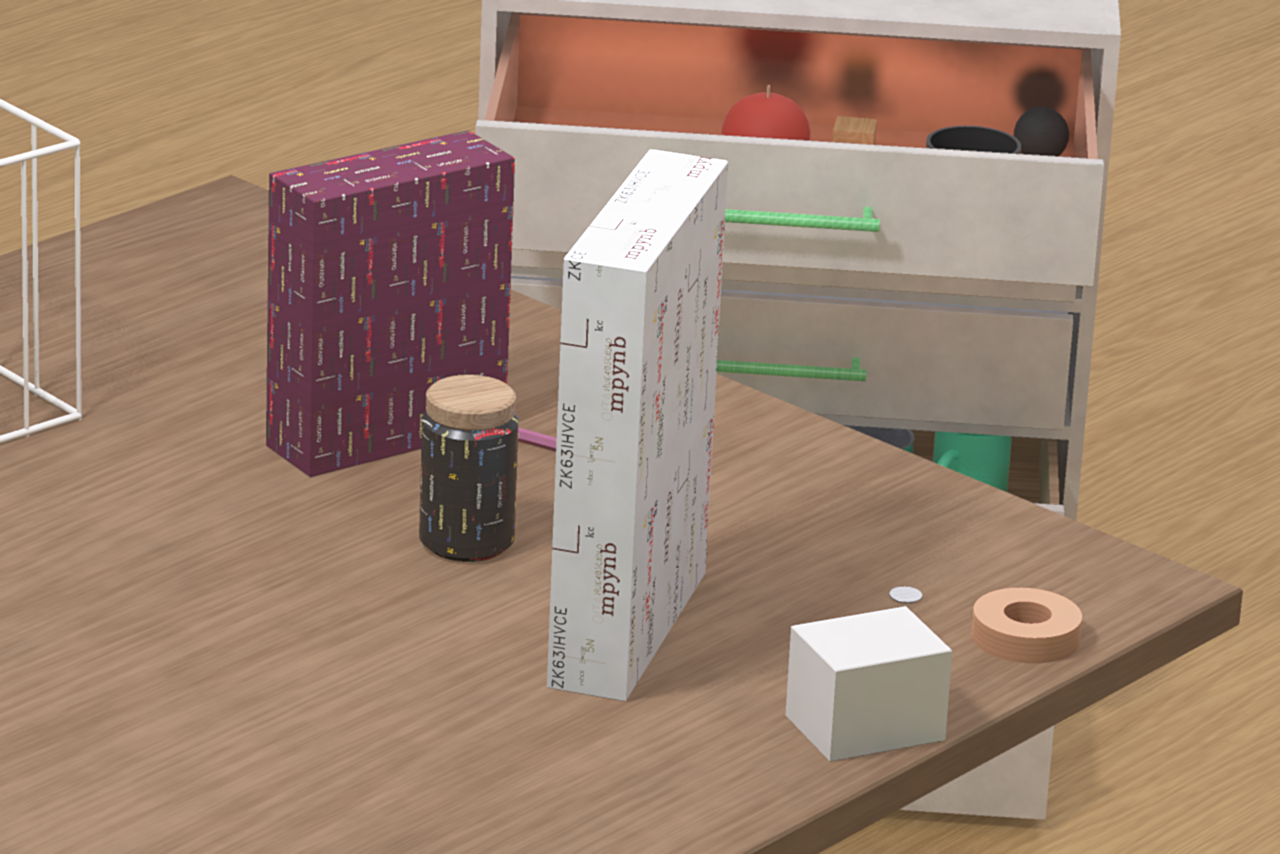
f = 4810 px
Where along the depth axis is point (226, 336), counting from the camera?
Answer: 11.6 ft
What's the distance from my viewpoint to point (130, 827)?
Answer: 9.5 ft
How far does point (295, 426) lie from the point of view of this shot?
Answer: 11.0 ft
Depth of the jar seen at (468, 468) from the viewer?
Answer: 10.5 ft
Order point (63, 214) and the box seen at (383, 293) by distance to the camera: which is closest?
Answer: the box seen at (383, 293)
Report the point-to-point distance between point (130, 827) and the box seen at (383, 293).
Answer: 1.8 ft
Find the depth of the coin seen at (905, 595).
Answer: 10.5 ft
